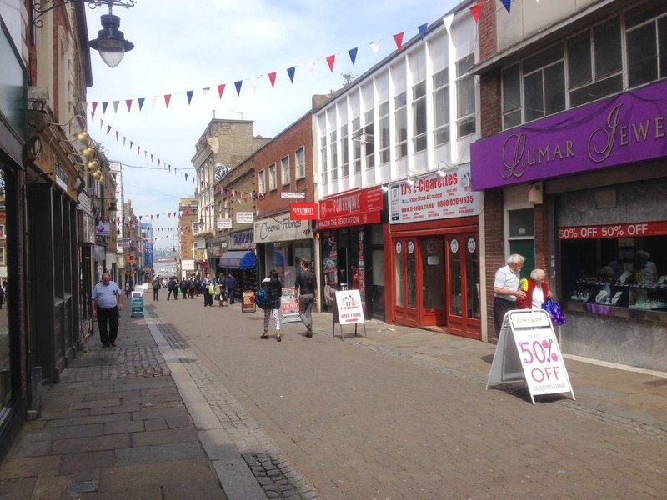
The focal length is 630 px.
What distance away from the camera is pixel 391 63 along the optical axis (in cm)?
1628

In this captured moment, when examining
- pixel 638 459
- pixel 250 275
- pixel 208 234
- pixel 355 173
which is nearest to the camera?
pixel 638 459

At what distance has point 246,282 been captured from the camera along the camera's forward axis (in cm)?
3388

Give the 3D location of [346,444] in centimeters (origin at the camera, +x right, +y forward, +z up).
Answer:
(12, 593, -185)

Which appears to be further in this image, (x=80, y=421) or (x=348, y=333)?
(x=348, y=333)

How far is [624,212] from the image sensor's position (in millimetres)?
9281

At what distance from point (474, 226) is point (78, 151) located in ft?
27.7

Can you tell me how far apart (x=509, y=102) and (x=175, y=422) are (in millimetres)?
8394

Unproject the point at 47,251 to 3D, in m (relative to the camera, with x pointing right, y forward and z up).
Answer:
(-4.16, 9.09, -0.02)

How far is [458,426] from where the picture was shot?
21.0ft

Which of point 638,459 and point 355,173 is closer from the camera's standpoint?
point 638,459

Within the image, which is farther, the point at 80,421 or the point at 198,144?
the point at 198,144

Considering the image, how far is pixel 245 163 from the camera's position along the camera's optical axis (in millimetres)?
32094

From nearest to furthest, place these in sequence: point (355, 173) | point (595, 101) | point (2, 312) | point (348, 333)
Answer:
1. point (2, 312)
2. point (595, 101)
3. point (348, 333)
4. point (355, 173)

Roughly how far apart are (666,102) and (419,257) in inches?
307

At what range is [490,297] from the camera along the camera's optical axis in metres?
12.4

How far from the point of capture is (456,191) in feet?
44.0

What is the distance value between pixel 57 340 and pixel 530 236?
8223mm

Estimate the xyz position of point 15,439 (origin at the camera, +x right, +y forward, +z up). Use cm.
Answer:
(-308, 605, -183)

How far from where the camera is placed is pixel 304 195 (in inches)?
894

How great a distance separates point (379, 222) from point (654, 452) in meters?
11.8

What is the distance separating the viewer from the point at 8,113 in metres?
5.95

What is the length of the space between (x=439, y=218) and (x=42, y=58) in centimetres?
852
